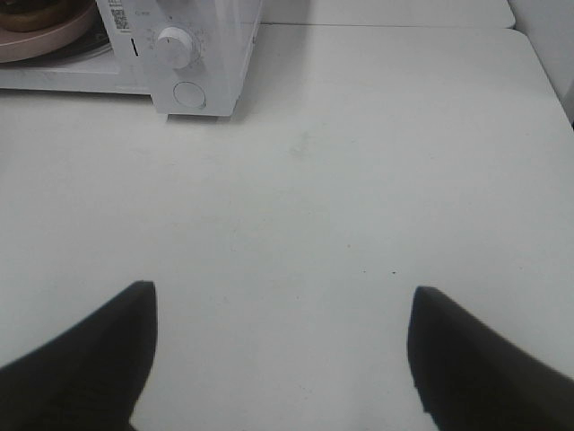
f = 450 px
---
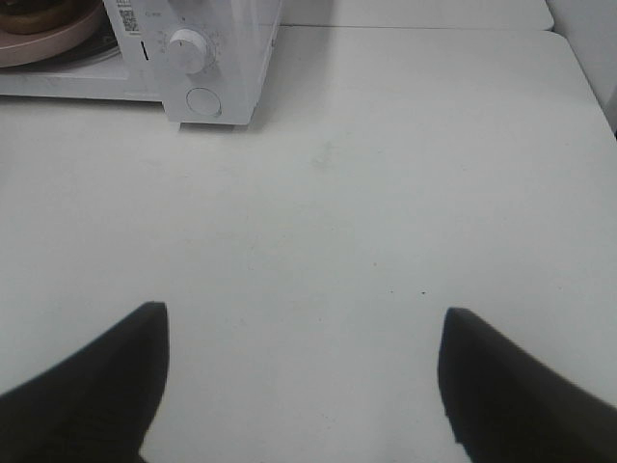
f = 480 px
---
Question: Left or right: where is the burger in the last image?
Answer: Left.

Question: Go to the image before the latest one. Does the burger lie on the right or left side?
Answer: Left.

